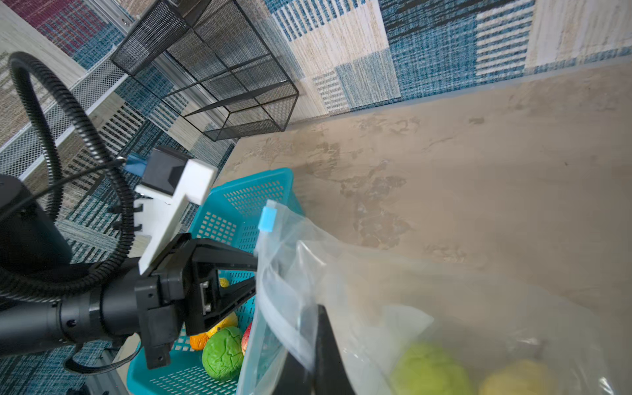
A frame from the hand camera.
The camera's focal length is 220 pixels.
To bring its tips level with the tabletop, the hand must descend 9.9 inches.
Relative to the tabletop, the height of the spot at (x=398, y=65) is 2.4 inches.
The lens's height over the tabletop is 13.5 inches.
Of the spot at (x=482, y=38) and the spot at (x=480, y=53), the spot at (x=482, y=38) is higher.
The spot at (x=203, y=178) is 10.6 inches above the tabletop.
